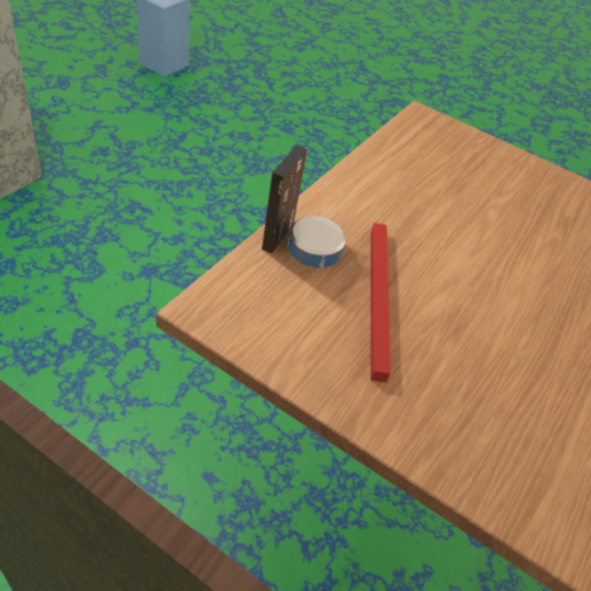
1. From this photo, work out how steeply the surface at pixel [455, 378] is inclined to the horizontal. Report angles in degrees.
0
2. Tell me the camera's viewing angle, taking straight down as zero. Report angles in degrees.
43
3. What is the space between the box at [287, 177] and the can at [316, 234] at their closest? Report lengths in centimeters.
1.0
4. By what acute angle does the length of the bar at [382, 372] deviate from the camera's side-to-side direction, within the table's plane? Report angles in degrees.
85
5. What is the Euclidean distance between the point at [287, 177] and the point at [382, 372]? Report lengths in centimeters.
29.3
